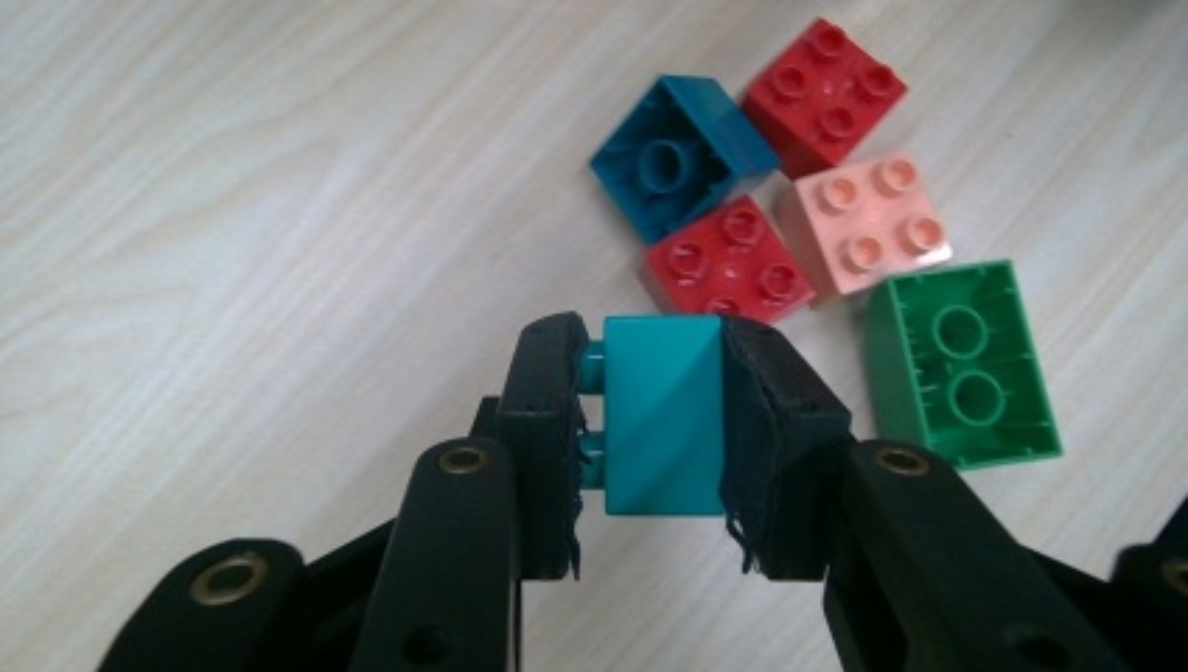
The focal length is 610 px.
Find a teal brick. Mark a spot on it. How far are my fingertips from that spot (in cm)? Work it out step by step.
Where the fingertips would meet: at (645, 376), depth: about 11.4 cm
Teal brick: at (665, 413), depth: about 9.6 cm
Ahead = object depth - fingertip depth = 9.6 - 11.4 = -1.8 cm
Right of the fingertips: about 0.2 cm
Down from the fingertips: about 0.5 cm
Distance = sqrt(ahead^2 + right^2 + down^2) = sqrt((-1.8)^2 + 0.2^2 + 0.5^2) = 1.9 cm
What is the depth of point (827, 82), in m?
0.159
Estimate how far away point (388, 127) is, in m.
0.176
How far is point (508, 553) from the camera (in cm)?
5.8
